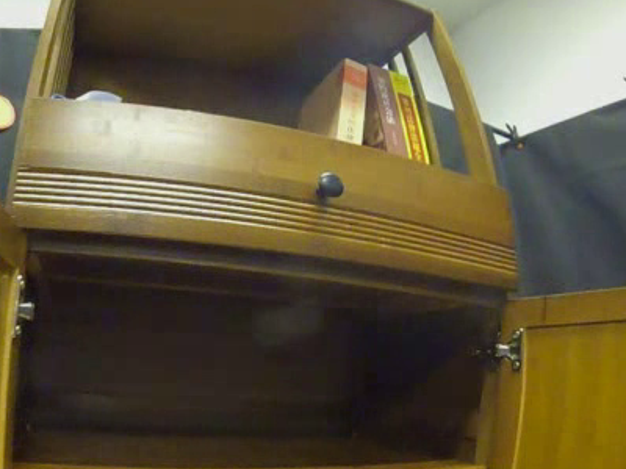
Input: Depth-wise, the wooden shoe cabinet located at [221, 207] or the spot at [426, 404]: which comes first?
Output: The wooden shoe cabinet located at [221, 207]
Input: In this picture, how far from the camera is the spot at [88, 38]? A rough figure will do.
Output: 81 centimeters
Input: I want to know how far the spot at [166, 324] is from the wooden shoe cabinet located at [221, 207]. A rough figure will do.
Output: 36 centimeters
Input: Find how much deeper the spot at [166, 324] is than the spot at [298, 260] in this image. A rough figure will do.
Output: 26 centimeters
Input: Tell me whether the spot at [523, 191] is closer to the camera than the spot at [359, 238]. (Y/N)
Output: N
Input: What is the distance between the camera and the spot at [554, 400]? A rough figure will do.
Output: 47 centimeters
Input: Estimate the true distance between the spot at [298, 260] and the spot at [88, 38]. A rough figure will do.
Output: 68 centimeters
